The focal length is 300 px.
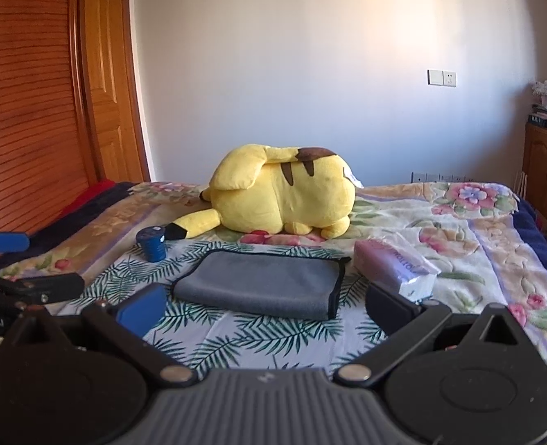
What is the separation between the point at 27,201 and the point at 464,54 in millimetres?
2086

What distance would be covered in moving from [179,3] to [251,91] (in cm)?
79.9

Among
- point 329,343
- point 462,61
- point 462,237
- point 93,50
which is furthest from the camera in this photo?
point 93,50

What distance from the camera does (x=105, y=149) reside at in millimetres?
1611

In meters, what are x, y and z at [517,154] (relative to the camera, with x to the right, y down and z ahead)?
(1.482, -0.395, 1.356)

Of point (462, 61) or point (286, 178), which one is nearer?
point (286, 178)

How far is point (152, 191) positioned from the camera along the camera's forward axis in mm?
1075

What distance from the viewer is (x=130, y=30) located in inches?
63.17

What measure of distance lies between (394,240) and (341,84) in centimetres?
127.7

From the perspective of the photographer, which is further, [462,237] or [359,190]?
[359,190]

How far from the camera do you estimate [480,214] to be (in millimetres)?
761

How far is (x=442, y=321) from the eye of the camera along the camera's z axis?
76mm

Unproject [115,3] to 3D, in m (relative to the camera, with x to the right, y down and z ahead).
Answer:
(-1.050, -1.458, 1.419)

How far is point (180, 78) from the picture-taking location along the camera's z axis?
1.74m

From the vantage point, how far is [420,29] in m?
1.26

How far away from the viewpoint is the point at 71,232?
0.76 m

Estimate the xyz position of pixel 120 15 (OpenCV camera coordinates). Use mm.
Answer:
(-1032, -1391, 1495)

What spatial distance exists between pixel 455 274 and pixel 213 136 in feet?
5.43

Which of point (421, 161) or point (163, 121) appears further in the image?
point (163, 121)

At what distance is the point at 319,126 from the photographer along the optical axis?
5.457 ft

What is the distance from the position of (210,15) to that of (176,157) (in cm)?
98.8

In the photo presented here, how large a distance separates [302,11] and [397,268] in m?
1.55

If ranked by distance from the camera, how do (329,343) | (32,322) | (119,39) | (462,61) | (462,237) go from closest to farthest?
(32,322) → (329,343) → (462,237) → (462,61) → (119,39)
